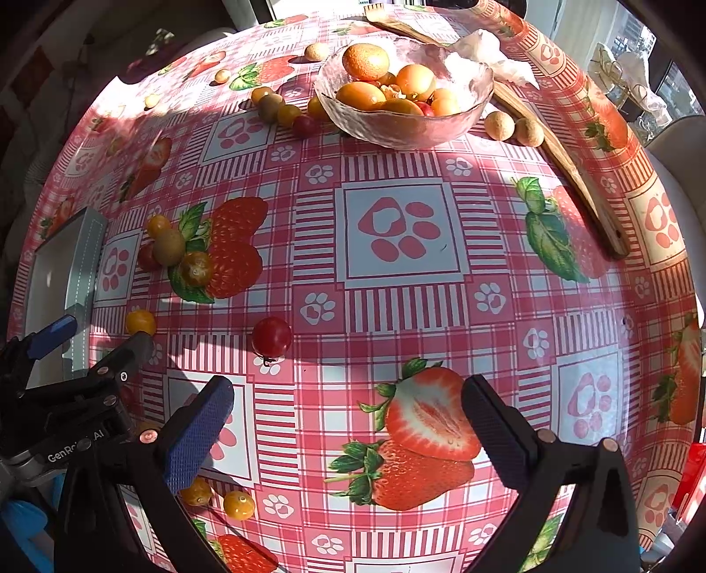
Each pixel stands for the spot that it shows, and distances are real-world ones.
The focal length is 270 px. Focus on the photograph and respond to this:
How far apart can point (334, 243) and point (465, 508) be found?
180mm

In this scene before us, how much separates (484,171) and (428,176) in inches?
1.70

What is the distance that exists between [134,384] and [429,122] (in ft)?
0.895

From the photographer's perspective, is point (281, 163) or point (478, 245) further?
point (281, 163)

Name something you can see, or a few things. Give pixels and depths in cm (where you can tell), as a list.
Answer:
- red cherry tomato [271, 336]: 13.4 cm
- wooden board [568, 162]
- kiwi [269, 106]: 17.8 cm

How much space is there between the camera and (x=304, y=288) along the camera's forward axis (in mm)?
156

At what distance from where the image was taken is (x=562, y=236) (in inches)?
5.50

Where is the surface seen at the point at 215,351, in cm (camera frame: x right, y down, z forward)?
(-8.2, 3.1, 15.5)

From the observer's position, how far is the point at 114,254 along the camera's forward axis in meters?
0.191

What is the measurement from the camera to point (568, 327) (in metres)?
0.128

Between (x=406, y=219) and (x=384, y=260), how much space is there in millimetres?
31

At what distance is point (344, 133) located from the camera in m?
0.181

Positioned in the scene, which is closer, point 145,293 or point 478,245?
point 478,245

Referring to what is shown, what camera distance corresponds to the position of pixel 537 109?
0.169 m

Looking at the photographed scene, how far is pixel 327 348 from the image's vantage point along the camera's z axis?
14.6 centimetres

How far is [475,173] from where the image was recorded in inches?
6.24

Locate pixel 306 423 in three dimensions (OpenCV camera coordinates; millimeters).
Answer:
(-22, 68, 138)

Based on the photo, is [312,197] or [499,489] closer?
[499,489]
